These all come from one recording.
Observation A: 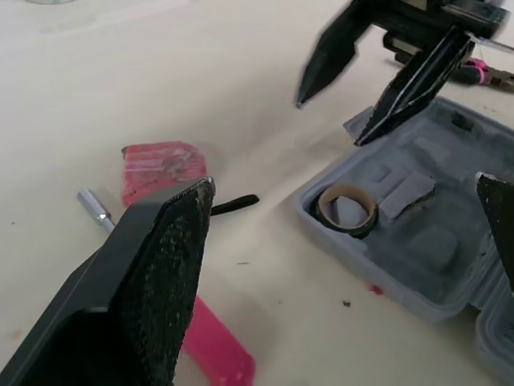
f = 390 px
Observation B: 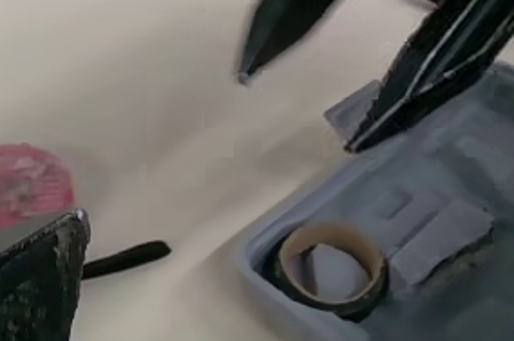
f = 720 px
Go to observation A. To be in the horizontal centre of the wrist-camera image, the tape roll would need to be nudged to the left.
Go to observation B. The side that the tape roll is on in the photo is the right.
